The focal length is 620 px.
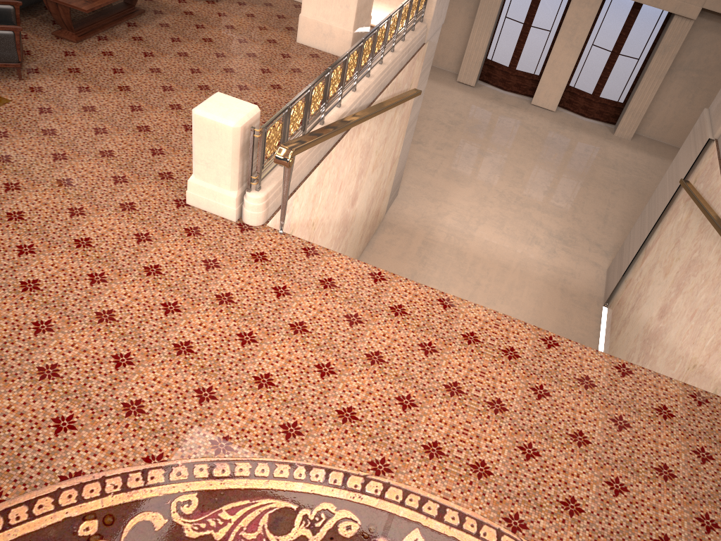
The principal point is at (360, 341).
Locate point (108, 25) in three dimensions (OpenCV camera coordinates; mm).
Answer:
(-2830, -3549, 6955)

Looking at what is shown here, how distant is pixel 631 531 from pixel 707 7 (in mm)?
13105

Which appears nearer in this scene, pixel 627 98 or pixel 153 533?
pixel 153 533

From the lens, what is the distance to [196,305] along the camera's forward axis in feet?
13.9

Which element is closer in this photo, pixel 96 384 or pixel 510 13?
pixel 96 384

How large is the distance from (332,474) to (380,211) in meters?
7.16

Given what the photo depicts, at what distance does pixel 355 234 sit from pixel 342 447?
5520mm

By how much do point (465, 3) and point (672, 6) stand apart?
4.48 m

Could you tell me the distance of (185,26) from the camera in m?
7.39

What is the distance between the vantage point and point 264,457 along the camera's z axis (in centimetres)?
352

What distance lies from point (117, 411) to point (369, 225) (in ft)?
21.6

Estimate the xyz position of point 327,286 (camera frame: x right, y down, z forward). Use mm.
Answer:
(-249, -413, 4627)

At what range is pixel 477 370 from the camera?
4303 millimetres

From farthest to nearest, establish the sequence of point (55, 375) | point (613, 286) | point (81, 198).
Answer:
point (613, 286)
point (81, 198)
point (55, 375)

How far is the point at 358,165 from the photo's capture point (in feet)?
24.0

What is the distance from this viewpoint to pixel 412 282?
191 inches

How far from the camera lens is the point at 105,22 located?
274 inches

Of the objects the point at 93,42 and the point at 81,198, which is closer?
the point at 81,198

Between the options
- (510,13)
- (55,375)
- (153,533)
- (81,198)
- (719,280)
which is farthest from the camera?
(510,13)

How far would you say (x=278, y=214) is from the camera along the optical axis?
520 cm

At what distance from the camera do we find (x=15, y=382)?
3.56 m

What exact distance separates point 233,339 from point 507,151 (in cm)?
1074

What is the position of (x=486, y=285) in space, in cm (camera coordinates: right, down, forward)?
(200, -89, 988)
